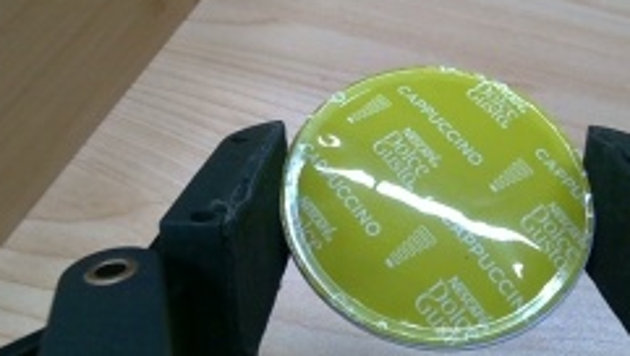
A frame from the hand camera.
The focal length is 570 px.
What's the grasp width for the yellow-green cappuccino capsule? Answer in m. Measured across, the yellow-green cappuccino capsule comes to 0.045 m.
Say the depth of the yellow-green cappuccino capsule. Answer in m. The z-distance from the camera to the yellow-green cappuccino capsule is 0.081 m.
